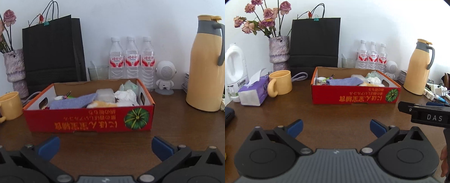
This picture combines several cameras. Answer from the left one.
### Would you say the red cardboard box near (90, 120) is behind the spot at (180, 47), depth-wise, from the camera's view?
No

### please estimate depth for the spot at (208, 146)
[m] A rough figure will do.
About 0.25 metres

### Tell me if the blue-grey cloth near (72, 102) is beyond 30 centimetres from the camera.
Yes

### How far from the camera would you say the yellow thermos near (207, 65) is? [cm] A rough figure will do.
About 36 centimetres

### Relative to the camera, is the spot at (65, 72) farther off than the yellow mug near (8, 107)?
Yes

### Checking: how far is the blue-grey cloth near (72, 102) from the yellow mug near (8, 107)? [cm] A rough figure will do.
About 24 centimetres

